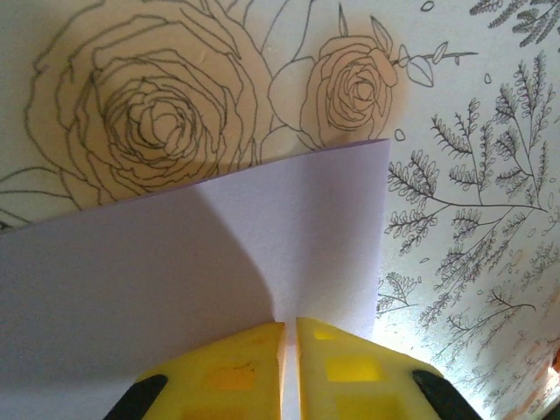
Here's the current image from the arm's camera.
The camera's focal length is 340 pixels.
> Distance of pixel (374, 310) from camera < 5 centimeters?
Nope.
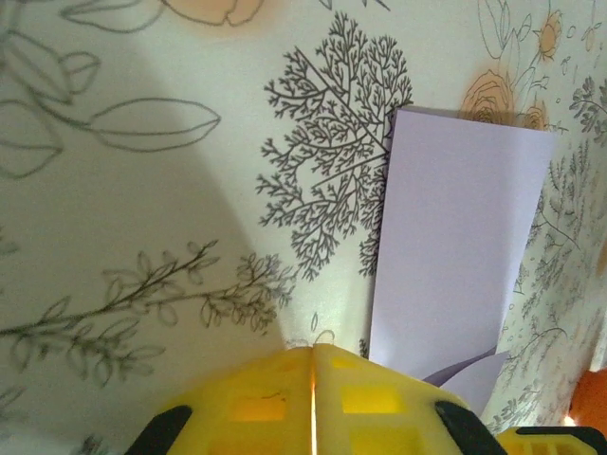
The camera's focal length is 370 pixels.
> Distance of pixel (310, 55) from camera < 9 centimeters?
Yep.
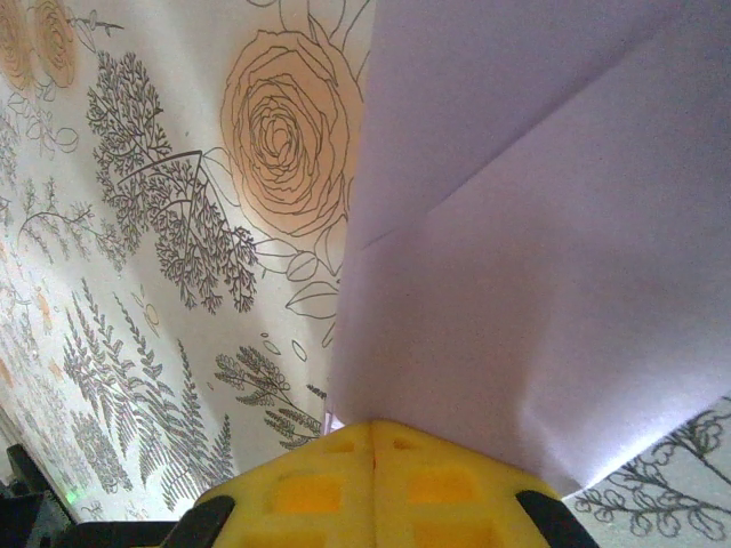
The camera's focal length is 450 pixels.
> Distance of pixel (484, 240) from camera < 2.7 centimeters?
Nope.
